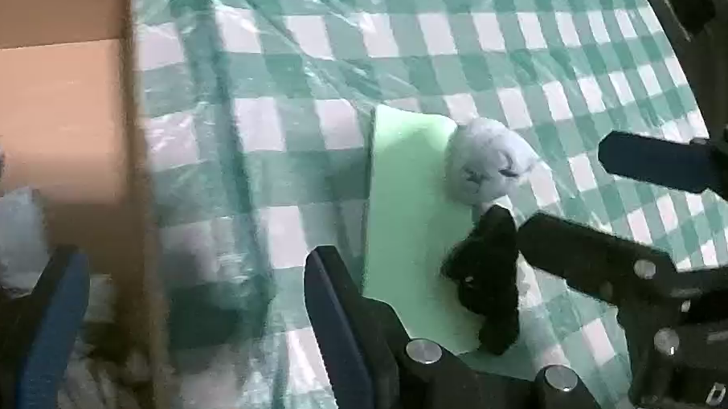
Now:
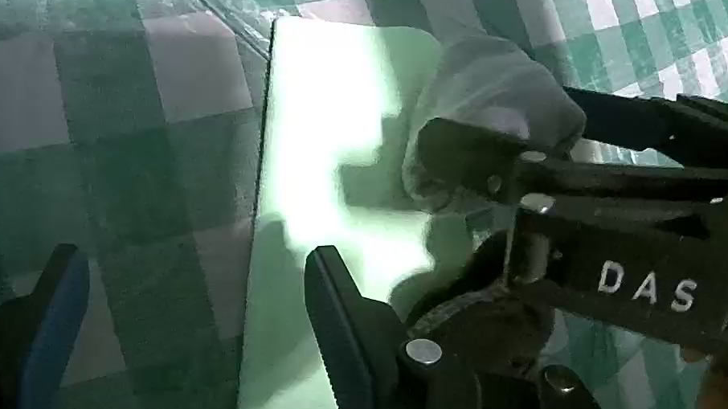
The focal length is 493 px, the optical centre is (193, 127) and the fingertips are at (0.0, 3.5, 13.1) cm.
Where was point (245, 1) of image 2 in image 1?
[360, 95]
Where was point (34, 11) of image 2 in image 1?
[265, 87]
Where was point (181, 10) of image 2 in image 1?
[331, 97]
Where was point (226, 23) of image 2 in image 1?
[352, 106]
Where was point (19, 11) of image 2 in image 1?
[258, 85]
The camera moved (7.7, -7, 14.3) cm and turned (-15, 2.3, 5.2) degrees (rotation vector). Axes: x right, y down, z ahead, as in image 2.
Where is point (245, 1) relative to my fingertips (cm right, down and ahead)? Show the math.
In image 1: (360, 95)
Lens distortion: too large to triangulate
Depth by eye ≈ 16.6 cm
Right of the camera ≈ 1.8 cm
Down from the camera ≈ -4.4 cm
From the fingertips = (right, down, depth) - fingertips = (1.8, -4.4, 16.6) - (0.0, 3.5, 13.1) = (1.8, -7.9, 3.5) cm
Is that point where the fingertips would close? no
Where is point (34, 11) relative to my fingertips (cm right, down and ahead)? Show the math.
In image 1: (265, 87)
Lens distortion: small
With the camera's turn undone = (265, 87) rotated by (15, -2.3, -5.2) degrees = (238, -54)
Disparity in x = 238 - 34 = 204 px
Pixels from centre = 238 - 193 = 45 px
Depth = (focal length · move right - pixels from centre · move ahead) / disparity = (493 · 7.7 - 45 · 14.3) / 204 = (3796.1 - 643.5) / 204 = 3152.6 / 204 = 15.5 cm
Right of the camera ≈ -5.3 cm
Down from the camera ≈ -3.8 cm
From the fingertips = (right, down, depth) - fingertips = (-5.3, -3.8, 15.5) - (0.0, 3.5, 13.1) = (-5.3, -7.3, 2.4) cm
Is that point where the fingertips would close? no
